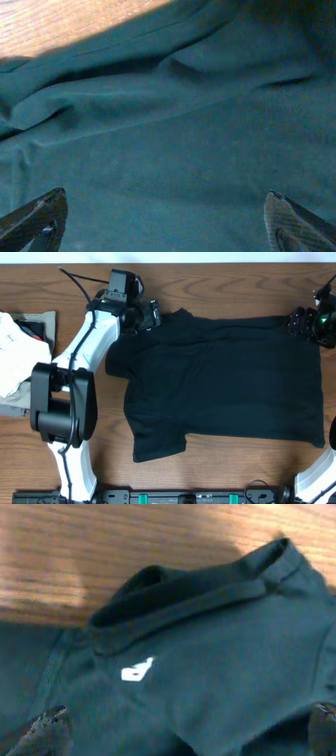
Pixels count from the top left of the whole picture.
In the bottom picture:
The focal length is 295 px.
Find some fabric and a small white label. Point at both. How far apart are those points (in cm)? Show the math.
Fabric: at (190, 716), depth: about 16.4 cm
Small white label: at (137, 670), depth: about 15.6 cm
Gap in the image plane: about 3.9 cm
Depth gap = 16.4 - 15.6 = 0.8 cm
Distance = sqrt(gap in the image plane^2 + depth gap^2) = sqrt(3.9^2 + 0.8^2) = 4.0 cm
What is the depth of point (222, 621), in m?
0.166
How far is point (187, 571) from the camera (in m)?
0.182
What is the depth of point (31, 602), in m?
0.149
